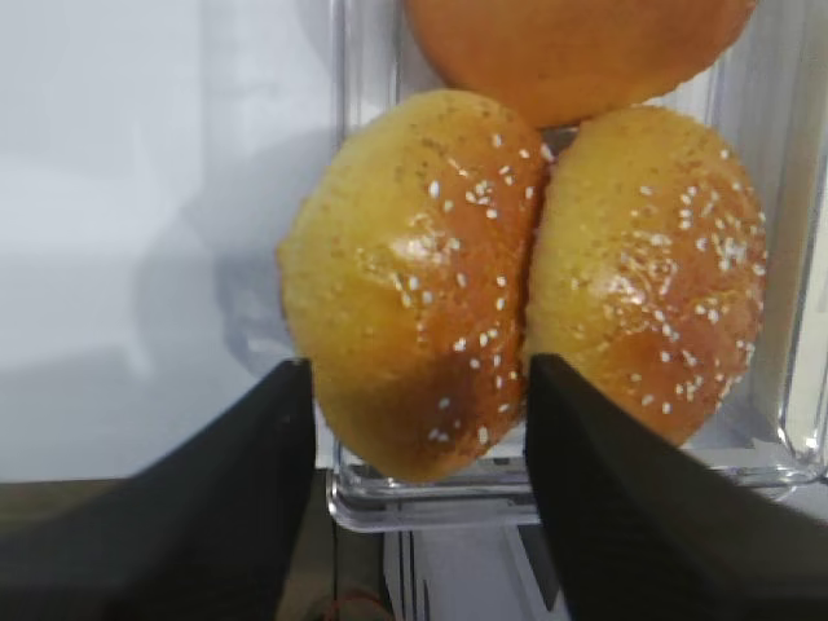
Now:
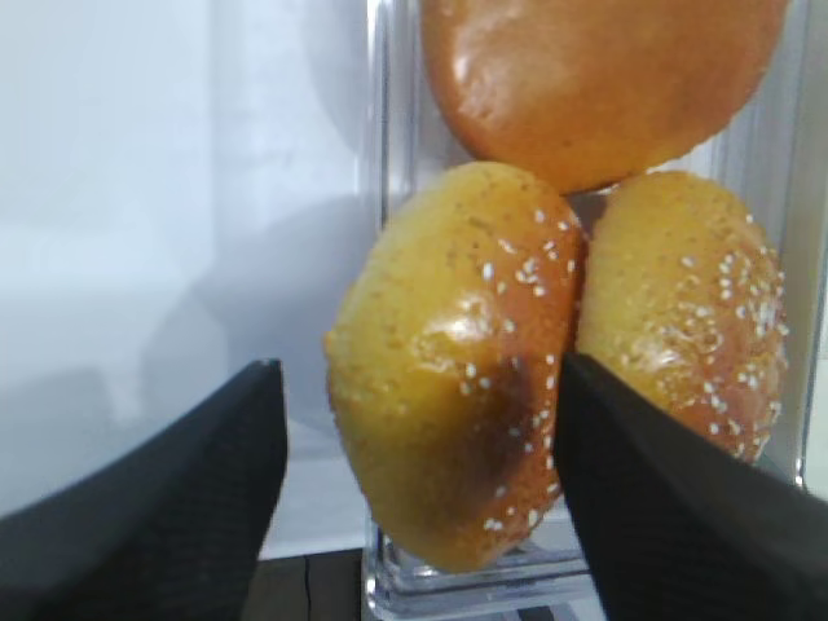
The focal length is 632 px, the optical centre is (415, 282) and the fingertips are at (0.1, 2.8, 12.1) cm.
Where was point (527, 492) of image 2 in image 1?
[475, 408]
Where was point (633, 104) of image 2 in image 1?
[611, 37]
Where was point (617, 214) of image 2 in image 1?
[582, 143]
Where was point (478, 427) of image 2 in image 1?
[421, 339]
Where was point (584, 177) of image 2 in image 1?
[561, 111]
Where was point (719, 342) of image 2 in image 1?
[674, 271]
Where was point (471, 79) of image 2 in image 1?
[441, 6]
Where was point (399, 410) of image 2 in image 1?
[341, 317]
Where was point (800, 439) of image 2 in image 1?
[783, 385]
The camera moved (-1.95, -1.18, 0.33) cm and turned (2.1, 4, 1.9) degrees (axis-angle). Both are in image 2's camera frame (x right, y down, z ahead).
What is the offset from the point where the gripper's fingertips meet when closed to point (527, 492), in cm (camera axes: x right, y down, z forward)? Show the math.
Match in image 1: (475, 408)
Lens distortion: small
Without the rotation = (475, 408) rotated by (-2.1, -4, -1.9) degrees = (436, 430)
Shift in x = 436 - 527 = -91 px
Pixels from centre = 436 - 415 = 21 px
Depth = (focal length · move right - pixels from centre · move ahead) / shift = (632 · (-1.95) - 21 · 0.33) / (-91) = (-1232.4 - 6.93) / (-91) = -1239.33 / (-91) = 13.6 cm
Right of the camera = (x - centre x) · depth / focal length = (527 - 415) · 13.6 / 632 = 2.4 cm
Down from the camera = (y - centre y) · depth / focal length = (492 - 282) · 13.6 / 632 = 4.5 cm
From the fingertips = (right, down, depth) - fingertips = (2.4, 4.5, 13.6) - (0.1, 2.8, 12.1) = (2.3, 1.7, 1.5) cm
Between the fingers? no
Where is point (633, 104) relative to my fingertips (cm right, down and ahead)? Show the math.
Match in image 1: (611, 37)
Lens distortion: small
Without the rotation = (611, 37) rotated by (-2.1, -4, -1.9) degrees = (554, 62)
Shift in x = 554 - 633 = -79 px
Pixels from centre = 554 - 415 = 139 px
Depth = (focal length · move right - pixels from centre · move ahead) / shift = (632 · (-1.95) - 139 · 0.33) / (-79) = (-1232.4 - 45.87) / (-79) = -1278.27 / (-79) = 16.2 cm
Right of the camera = (x - centre x) · depth / focal length = (633 - 415) · 16.2 / 632 = 5.6 cm
Down from the camera = (y - centre y) · depth / focal length = (104 - 282) · 16.2 / 632 = -4.6 cm
From the fingertips = (right, down, depth) - fingertips = (5.6, -4.6, 16.2) - (0.1, 2.8, 12.1) = (5.5, -7.4, 4.1) cm
Between the fingers? no
